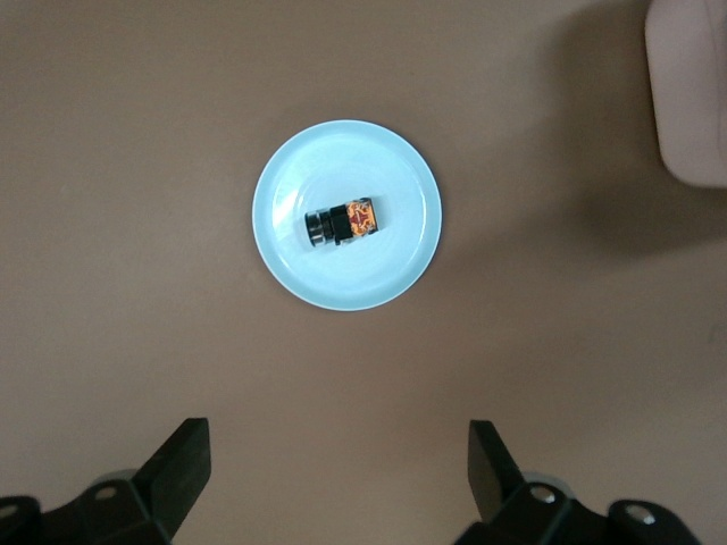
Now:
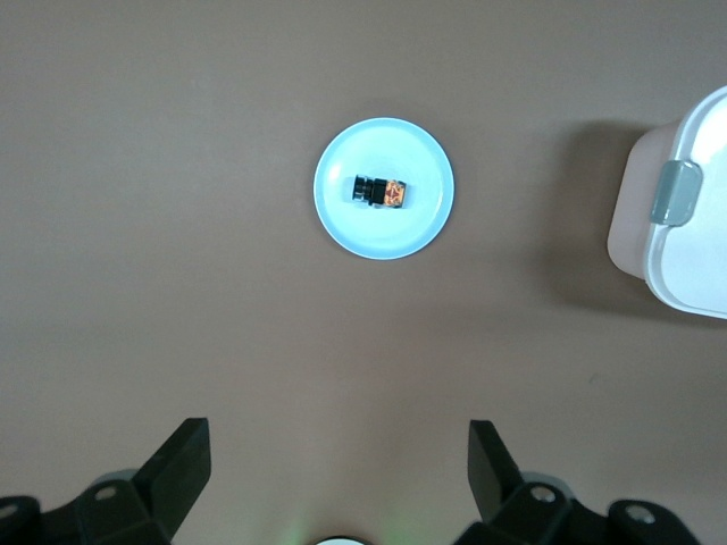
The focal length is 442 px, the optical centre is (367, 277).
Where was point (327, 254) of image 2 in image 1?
[314, 323]
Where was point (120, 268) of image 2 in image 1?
[85, 438]
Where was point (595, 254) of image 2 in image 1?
[652, 180]
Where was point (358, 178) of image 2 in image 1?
[308, 218]
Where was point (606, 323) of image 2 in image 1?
[701, 259]
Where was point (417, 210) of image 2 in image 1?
[400, 224]
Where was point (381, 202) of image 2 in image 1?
[349, 235]
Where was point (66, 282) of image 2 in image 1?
[31, 479]
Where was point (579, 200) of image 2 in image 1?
[602, 120]
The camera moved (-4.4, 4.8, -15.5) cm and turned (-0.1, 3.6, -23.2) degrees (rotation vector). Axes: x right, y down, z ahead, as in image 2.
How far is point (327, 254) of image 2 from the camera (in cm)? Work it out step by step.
In image 1: (314, 323)
Lens distortion: small
Without the rotation = (314, 323) rotated by (0.1, -3.6, 23.2) degrees = (272, 292)
Shift in x = 272 - 327 = -55 px
Pixels from centre = 272 - 367 = -95 px
Depth = (focal length * move right - pixels from centre * move ahead) / shift = (442 * (-4.4) - (-95) * (-15.5)) / (-55) = (-1944.8 - 1472.5) / (-55) = -3417.3 / (-55) = 62.1 cm
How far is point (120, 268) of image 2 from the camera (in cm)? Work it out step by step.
In image 1: (85, 438)
Lens distortion: small
Without the rotation = (85, 438) rotated by (0.1, -3.6, 23.2) degrees = (2, 309)
Shift in x = 2 - 120 = -118 px
Pixels from centre = 2 - 367 = -365 px
Depth = (focal length * move right - pixels from centre * move ahead) / shift = (442 * (-4.4) - (-365) * (-15.5)) / (-118) = (-1944.8 - 5657.5) / (-118) = -7602.3 / (-118) = 64.4 cm
